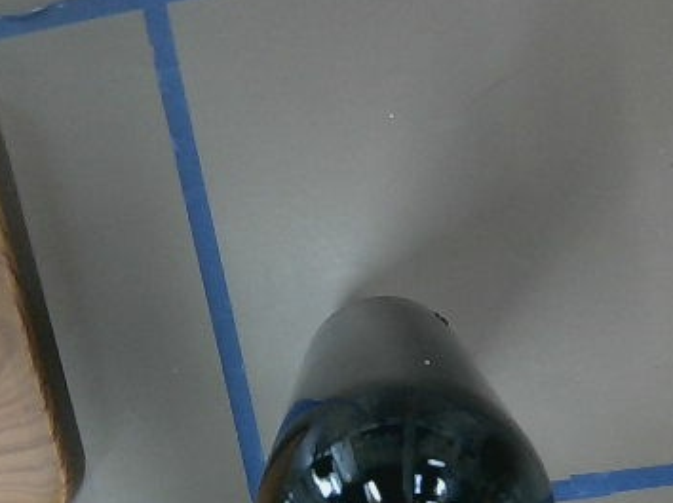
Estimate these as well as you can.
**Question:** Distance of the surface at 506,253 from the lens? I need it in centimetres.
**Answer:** Approximately 37.3cm.

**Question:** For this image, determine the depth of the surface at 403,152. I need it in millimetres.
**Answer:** That's 371mm.

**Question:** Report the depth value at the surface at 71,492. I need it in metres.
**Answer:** Depth: 0.399m.

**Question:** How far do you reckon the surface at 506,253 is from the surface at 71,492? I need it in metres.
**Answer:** Around 0.223m.

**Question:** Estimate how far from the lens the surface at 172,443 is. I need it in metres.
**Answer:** Around 0.400m.

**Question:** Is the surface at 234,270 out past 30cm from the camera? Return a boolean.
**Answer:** True

